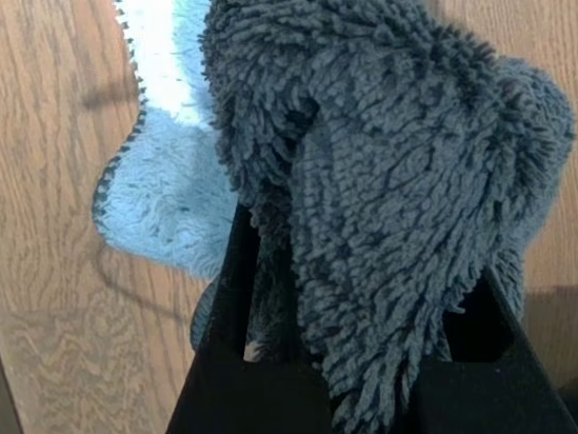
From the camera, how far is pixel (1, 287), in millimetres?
Its depth is about 536 mm.

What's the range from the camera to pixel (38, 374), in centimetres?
57.6 cm, roughly.

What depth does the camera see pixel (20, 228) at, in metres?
The depth is 0.513 m.

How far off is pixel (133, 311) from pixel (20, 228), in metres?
I get 0.108 m.

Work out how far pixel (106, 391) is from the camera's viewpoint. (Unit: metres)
Roughly 0.584 m.

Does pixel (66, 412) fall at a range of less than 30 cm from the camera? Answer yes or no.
no

